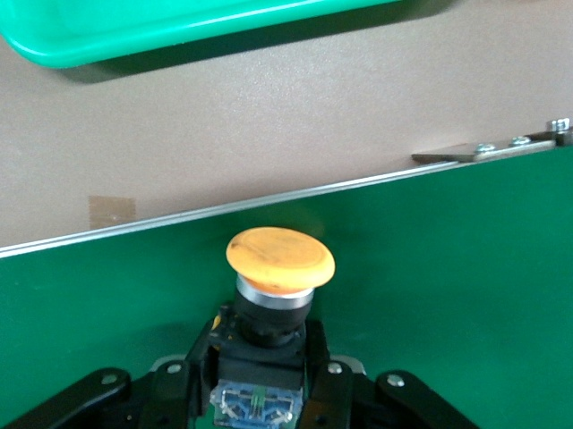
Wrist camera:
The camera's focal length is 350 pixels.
The yellow-capped button seen at (278,259) lies at roughly 12 centimetres from the camera.
Of point (50,359) and point (276,315), the more remote from the camera is point (50,359).
Relative to the camera, point (544,160) sits at a depth of 14 centimetres.
From the lens, point (317,18) is about 19 centimetres away.
The distance between the camera and point (456,164) comes out to 14 centimetres.
The range from the camera to point (524,135) is 20 centimetres.
